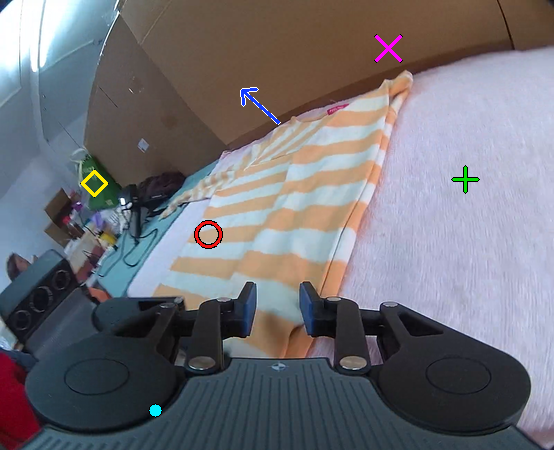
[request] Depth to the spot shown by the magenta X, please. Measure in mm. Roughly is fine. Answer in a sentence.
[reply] The distance between the lens and the spot shown by the magenta X is 318 mm.
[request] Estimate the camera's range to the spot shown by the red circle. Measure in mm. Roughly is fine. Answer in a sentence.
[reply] The z-distance from the camera to the spot shown by the red circle is 364 mm.
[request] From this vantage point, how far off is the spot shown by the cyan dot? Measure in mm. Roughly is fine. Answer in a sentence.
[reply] The z-distance from the camera to the spot shown by the cyan dot is 36 mm.
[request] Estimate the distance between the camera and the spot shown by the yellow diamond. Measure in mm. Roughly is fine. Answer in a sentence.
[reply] Relative to the camera, the spot shown by the yellow diamond sits at a depth of 1198 mm.
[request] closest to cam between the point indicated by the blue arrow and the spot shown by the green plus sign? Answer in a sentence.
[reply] Between the point indicated by the blue arrow and the spot shown by the green plus sign, the one closer to the camera is the spot shown by the green plus sign.
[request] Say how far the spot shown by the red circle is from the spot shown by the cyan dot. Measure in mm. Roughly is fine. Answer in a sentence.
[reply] A straight line from the spot shown by the red circle to the spot shown by the cyan dot would be 338 mm long.
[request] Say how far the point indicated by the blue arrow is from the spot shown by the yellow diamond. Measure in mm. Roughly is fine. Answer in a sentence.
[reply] The straight-line distance between the point indicated by the blue arrow and the spot shown by the yellow diamond is 1234 mm.
